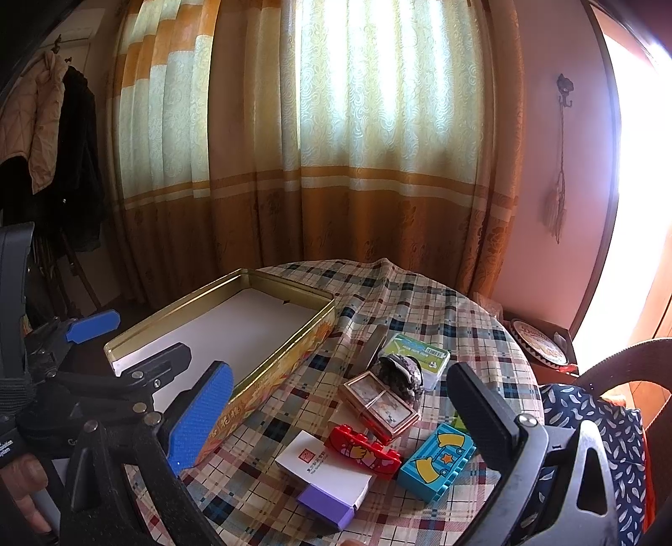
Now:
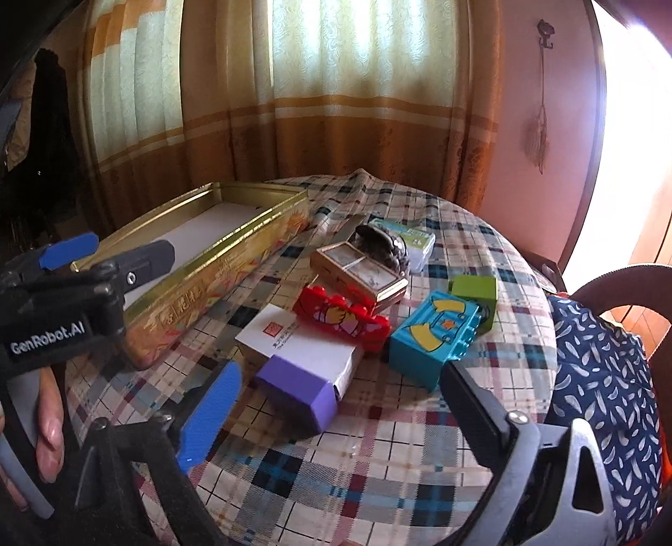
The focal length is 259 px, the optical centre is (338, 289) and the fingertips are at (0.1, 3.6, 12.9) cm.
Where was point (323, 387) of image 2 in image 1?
[347, 511]
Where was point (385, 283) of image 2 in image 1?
[400, 420]
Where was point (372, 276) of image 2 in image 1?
[390, 412]
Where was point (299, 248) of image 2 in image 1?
[325, 358]
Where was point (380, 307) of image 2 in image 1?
[394, 439]
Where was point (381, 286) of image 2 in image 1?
[397, 423]
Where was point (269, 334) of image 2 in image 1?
[303, 460]
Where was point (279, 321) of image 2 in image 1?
[312, 450]
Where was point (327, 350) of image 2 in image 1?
[350, 477]
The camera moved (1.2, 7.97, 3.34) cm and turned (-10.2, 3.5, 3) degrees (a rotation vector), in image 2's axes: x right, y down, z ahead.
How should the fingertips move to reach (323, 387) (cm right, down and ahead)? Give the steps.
In image 1: (347, 511)
Lens distortion: too large to triangulate
Depth by eye ≈ 12.1 cm
Right of the camera ≈ -0.8 cm
Down from the camera ≈ 4.8 cm
Offset = (right, down, depth) - fingertips = (-0.8, 4.8, 12.1) - (0.1, 3.6, 12.9) = (-0.9, 1.2, -0.8) cm
Between the fingers? yes
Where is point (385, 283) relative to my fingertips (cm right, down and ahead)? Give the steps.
In image 1: (400, 420)
Lens distortion: too large to triangulate
Depth by eye ≈ 19.3 cm
Right of the camera = (x - centre x) · depth / focal length = (385 - 338) · 19.3 / 259 = 3.5 cm
Down from the camera = (y - centre y) · depth / focal length = (283 - 289) · 19.3 / 259 = -0.4 cm
Offset = (right, down, depth) - fingertips = (3.5, -0.4, 19.3) - (0.1, 3.6, 12.9) = (3.4, -4.0, 6.4) cm
Between the fingers? no
